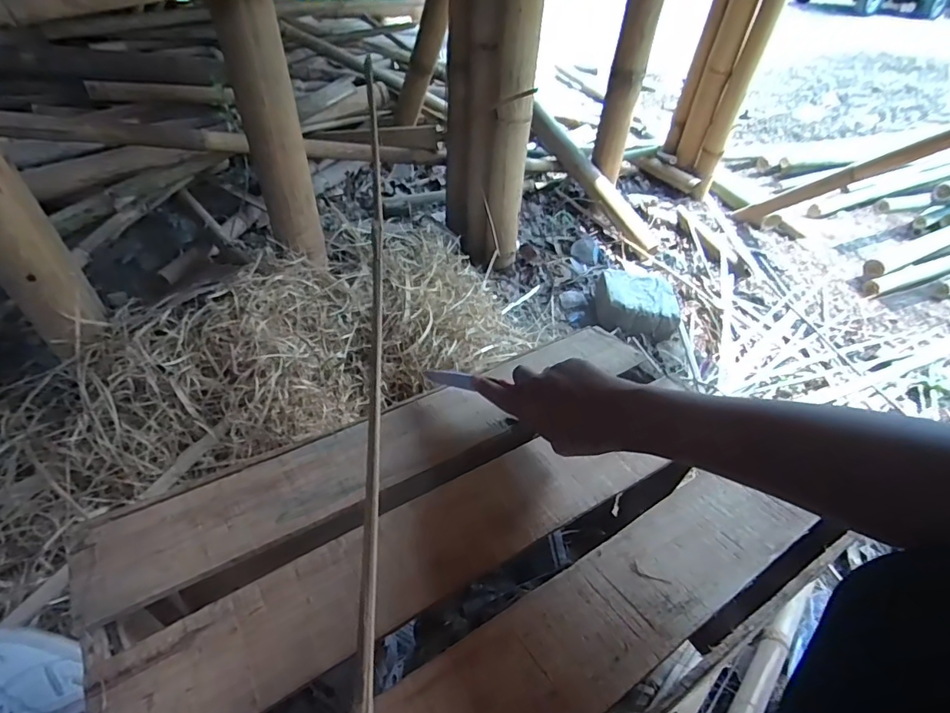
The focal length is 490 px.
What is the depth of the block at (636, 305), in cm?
133.9
